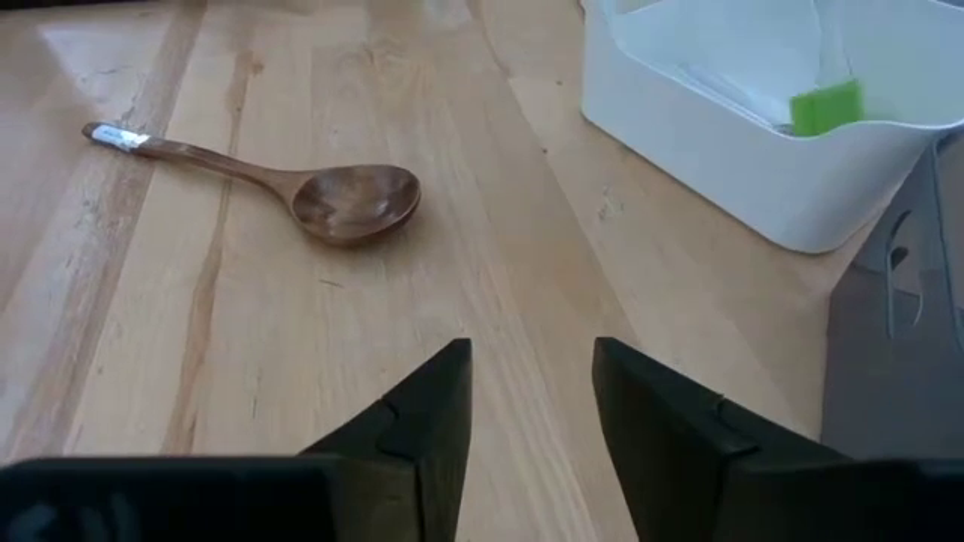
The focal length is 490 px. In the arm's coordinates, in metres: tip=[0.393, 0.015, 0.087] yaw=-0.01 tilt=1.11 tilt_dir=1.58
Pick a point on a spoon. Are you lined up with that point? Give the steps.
Spoon: at (353, 202)
Going straight down, the gripper lands at: (519, 495)
Error right in the picture ≈ -0.080 m
Error up in the picture ≈ 0.135 m
Picture right, in the arm's axes = (cos(yaw), sin(yaw)) = (cos(-0.01), sin(-0.01)) = (1.000, -0.010)
Picture up, in the arm's axes = (-sin(yaw), cos(yaw)) = (0.010, 1.000)
Move = error right * picture right + error up * picture up = -0.080 * (1.000, -0.010) + 0.135 * (0.010, 1.000) = (-0.079, 0.136) m
Target = tip + move = (0.393, 0.015) + (-0.079, 0.136) = (0.314, 0.151) m
Distance to move = sqrt((-0.079)^2 + 0.136^2) = 0.157 m
Lined up (within 0.02 m)? 0.157 >= 0.02, so no
